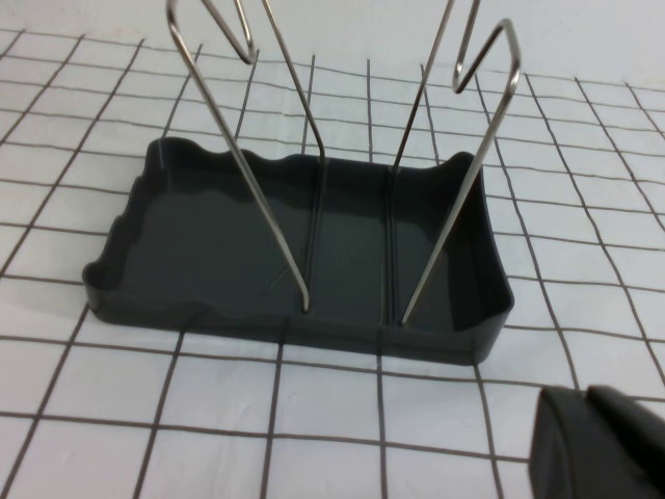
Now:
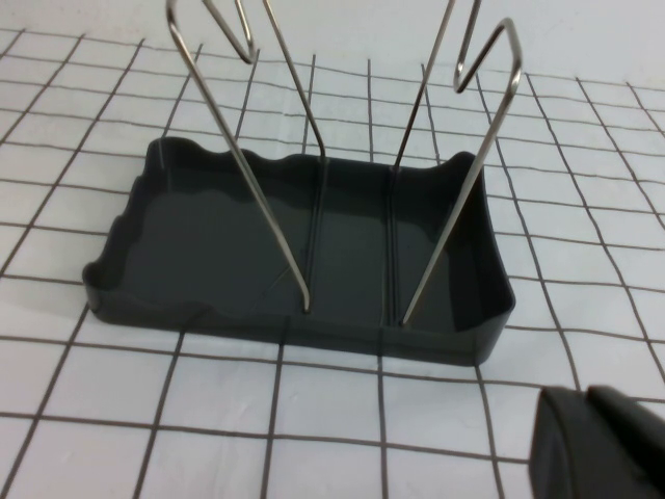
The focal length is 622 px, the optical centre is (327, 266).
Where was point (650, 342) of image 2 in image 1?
[649, 341]
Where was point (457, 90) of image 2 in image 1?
[456, 91]
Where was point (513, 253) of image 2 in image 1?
[512, 253]
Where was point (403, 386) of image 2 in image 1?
[402, 385]
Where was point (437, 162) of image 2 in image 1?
[437, 162]
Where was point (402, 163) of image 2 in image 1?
[401, 163]
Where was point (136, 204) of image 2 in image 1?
[136, 204]
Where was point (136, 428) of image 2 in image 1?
[136, 428]
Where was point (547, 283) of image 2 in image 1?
[545, 283]
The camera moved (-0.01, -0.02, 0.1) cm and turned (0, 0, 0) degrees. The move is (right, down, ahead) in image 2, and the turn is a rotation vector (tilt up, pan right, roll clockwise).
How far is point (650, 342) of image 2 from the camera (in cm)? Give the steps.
In image 1: (649, 341)
Lens distortion: small
Without the rotation = (649, 341) rotated by (0, 0, 0) degrees = (649, 341)
Shift in x = 649 − 650 = -1 px, too small to triangulate
Depth ≈ 33.9 cm
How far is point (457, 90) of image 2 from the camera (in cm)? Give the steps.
In image 1: (456, 91)
Lens distortion: small
Without the rotation = (456, 91) rotated by (0, 0, 0) degrees = (456, 91)
Shift in x = 456 − 457 = -1 px, too small to triangulate
Depth ≈ 53.0 cm
